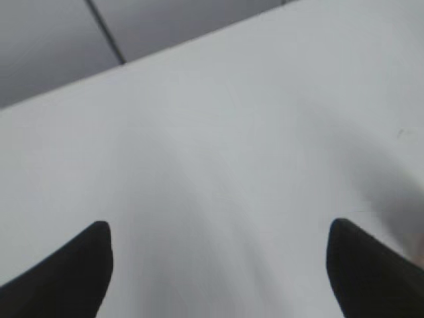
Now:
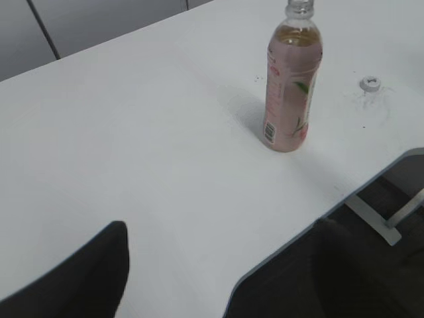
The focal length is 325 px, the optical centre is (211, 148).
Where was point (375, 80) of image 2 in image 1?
out of view
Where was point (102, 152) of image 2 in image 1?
[153, 238]
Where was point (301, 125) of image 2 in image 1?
out of view
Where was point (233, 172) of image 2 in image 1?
out of view
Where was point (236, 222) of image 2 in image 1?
out of view
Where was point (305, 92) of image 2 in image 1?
out of view
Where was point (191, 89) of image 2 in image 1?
[286, 137]
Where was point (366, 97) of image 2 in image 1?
out of view
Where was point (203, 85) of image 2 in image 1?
[306, 130]
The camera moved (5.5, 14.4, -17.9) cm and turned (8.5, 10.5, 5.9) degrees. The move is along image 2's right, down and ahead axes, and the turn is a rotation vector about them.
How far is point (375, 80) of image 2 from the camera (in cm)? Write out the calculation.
In image 1: out of view, so can't triangulate
Depth ≈ 55.8 cm
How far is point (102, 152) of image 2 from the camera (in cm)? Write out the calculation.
In image 1: (153, 238)
Lens distortion: small
Corrected for the turn = (153, 238) rotated by (-8.5, -10.5, -5.9) degrees = (97, 308)
Shift in y = 308 − 152 = 156 px
Pixels from centre = 308 − 148 = 160 px
Depth = (focal length × move down − pixels from centre × move ahead) ÷ shift = (325 × 14.4 − 160 × (-17.9)) ÷ 156 = (4680 − (-2864)) ÷ 156 = 7544 ÷ 156 = 48.4 cm
